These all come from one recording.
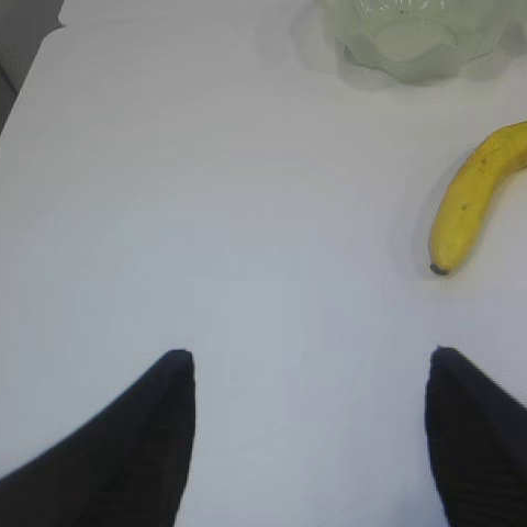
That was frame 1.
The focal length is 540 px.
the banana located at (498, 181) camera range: 422 millimeters
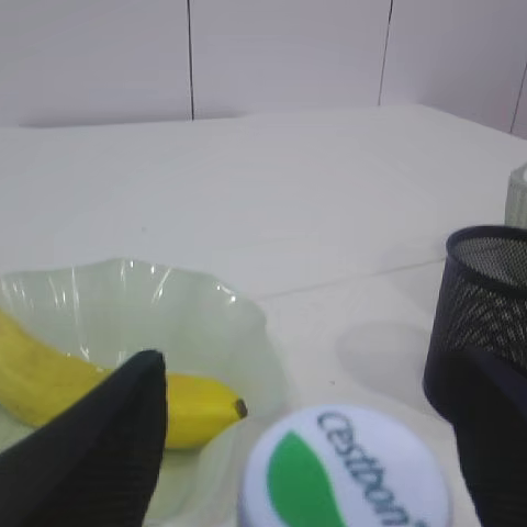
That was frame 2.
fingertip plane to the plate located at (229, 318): 206 millimeters
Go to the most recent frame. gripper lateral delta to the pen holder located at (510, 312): right by 110 millimeters
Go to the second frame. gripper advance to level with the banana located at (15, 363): 155 millimeters
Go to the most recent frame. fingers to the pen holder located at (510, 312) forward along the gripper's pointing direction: 159 millimeters
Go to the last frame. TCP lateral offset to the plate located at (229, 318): left by 49 millimeters
